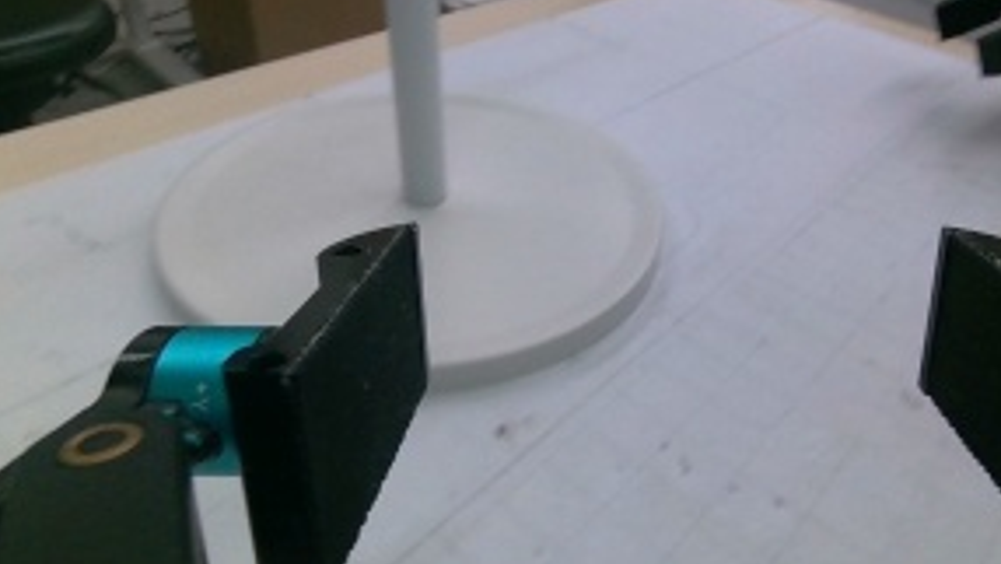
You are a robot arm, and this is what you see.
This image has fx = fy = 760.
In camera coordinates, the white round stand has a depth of 31.7 centimeters.
